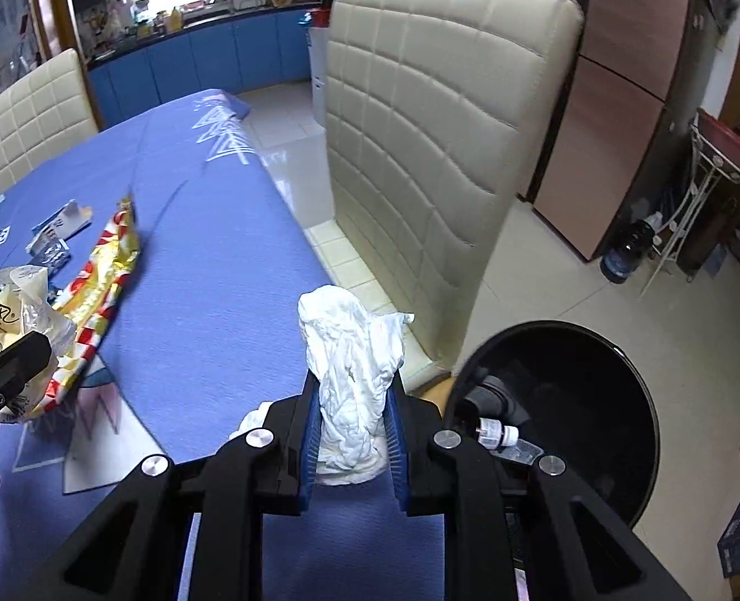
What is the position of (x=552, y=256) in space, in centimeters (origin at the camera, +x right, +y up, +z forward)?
(78.2, 18.5, 131.9)

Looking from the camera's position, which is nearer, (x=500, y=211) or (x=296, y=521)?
(x=296, y=521)

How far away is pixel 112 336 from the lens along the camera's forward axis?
188 mm

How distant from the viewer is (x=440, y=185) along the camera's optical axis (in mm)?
330

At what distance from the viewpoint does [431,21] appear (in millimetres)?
258

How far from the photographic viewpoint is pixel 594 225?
45.93 inches

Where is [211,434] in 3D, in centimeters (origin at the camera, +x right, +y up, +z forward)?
(-8.2, -7.1, 15.8)

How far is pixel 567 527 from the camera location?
48mm

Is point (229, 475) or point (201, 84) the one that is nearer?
point (229, 475)

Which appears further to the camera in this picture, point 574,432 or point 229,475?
point 574,432

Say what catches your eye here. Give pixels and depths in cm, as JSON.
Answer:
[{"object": "cream padded chair", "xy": [436, 131], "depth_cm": 31.0}, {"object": "black round trash bin", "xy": [576, 409], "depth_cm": 31.4}, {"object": "crumpled white tissue", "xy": [353, 359], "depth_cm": 10.4}]

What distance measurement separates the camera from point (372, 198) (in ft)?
1.659

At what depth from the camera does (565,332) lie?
0.929 ft

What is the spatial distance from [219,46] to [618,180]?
2902 mm

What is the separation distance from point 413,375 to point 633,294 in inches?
51.99

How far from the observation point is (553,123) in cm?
114.4

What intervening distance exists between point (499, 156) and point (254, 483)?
27.2cm

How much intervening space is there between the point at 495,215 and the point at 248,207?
21.7cm
